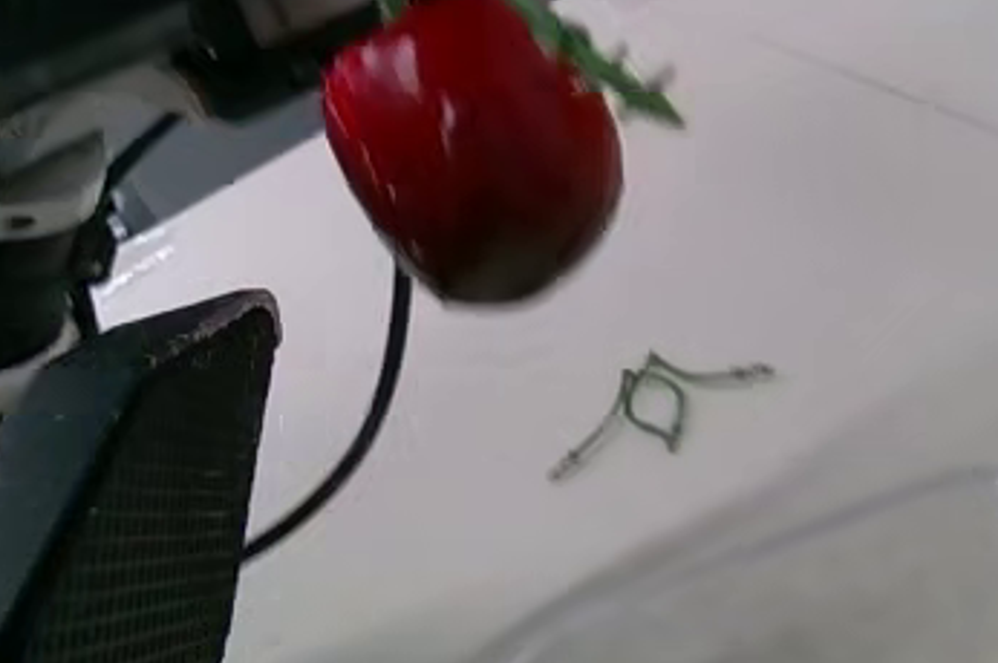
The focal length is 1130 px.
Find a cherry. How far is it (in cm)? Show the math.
Pixel: (468, 159)
Edges: (381, 28), (571, 267)
Apparent size = √((571 − 381)² + (267 − 28)²) = 305 px
Actual size ≈ 2.9 cm
Distance = focal length × actual size / apparent size = 1130 × 2.9 / 305 = 10.7 cm
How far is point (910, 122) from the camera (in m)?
0.459
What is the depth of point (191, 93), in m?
0.144
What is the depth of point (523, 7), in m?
0.111
